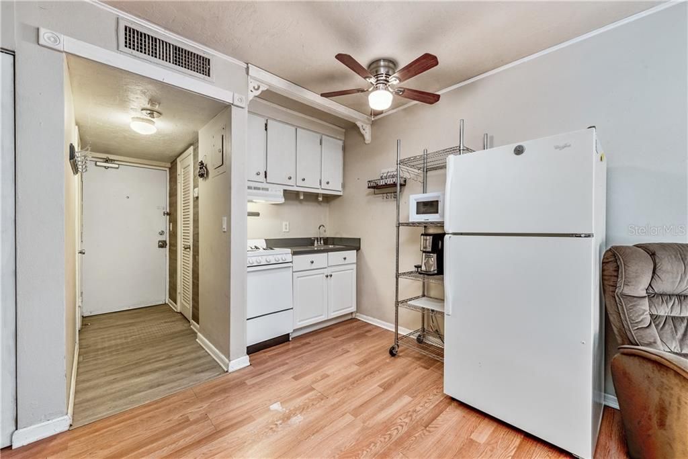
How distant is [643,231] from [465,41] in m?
1.69

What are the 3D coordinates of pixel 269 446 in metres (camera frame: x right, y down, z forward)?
(-0.39, 1.15, 1.45)

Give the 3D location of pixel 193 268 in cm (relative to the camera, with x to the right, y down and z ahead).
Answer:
(-168, 44, 307)

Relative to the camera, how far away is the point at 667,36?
1.63 m

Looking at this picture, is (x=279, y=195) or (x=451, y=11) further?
(x=279, y=195)

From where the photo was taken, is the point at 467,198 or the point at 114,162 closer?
the point at 467,198

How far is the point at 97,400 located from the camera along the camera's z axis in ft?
5.94

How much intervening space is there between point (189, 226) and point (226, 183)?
4.56ft

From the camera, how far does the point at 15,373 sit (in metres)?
1.42

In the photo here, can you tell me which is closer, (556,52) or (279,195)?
(556,52)

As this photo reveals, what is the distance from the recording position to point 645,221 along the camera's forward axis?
66.8 inches

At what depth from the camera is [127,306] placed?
3809 millimetres

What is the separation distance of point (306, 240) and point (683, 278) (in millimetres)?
3126

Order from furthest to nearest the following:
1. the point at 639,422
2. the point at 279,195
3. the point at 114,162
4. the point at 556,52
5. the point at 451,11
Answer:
the point at 114,162, the point at 279,195, the point at 556,52, the point at 451,11, the point at 639,422

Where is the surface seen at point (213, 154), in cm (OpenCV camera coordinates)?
(-120, -69, 251)

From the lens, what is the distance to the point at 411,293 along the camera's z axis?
2.89 meters

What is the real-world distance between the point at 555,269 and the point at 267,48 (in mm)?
2358

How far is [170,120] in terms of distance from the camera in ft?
8.29

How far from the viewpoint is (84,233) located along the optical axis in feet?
11.5

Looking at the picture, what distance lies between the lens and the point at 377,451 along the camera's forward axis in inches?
56.1

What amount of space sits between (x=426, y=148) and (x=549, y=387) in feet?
6.96

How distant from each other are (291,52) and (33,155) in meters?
1.68

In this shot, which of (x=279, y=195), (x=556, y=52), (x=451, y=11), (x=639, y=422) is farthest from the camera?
(x=279, y=195)
